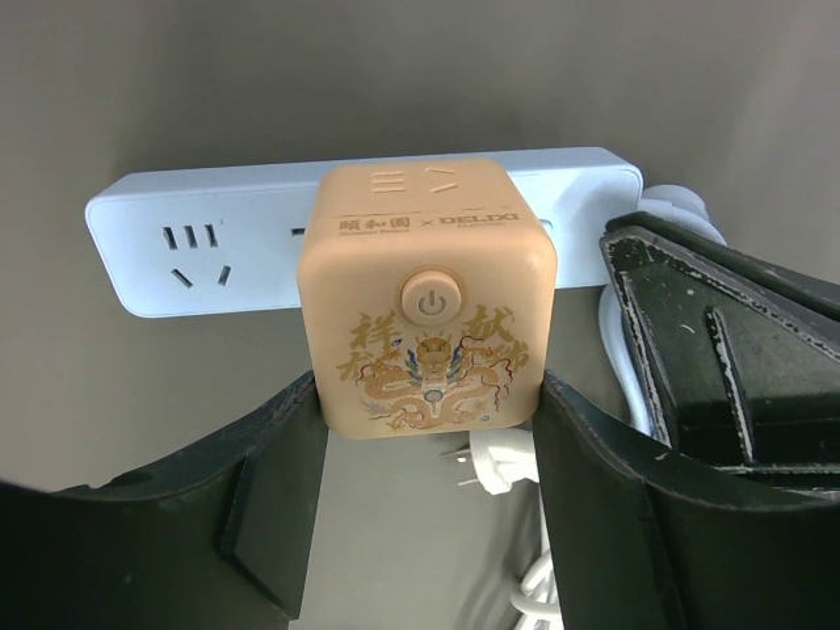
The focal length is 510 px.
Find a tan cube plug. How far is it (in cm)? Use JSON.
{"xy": [427, 289], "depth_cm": 10.8}
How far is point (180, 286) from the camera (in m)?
0.172
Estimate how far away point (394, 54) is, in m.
0.197
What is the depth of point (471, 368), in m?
0.122
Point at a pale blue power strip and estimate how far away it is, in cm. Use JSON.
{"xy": [197, 236], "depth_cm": 16.5}
